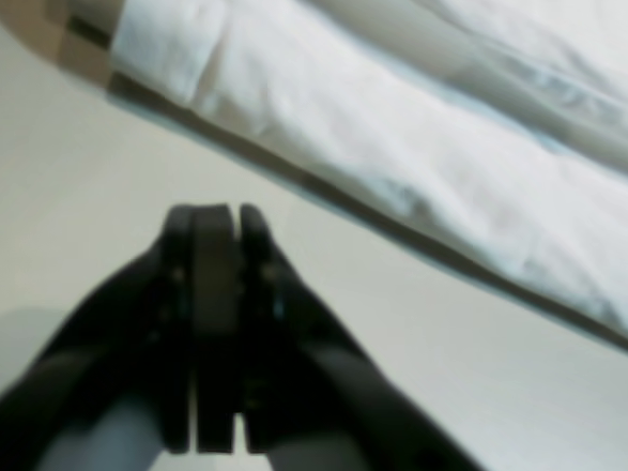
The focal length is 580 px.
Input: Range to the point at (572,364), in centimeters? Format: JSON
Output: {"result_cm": 20.7}
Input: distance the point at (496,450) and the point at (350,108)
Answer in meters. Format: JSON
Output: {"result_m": 0.114}
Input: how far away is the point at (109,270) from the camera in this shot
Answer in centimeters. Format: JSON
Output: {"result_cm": 15.5}
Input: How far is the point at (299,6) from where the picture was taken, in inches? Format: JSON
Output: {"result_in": 8.6}
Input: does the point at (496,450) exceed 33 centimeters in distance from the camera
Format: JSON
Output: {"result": false}
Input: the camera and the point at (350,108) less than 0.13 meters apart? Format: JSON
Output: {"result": false}
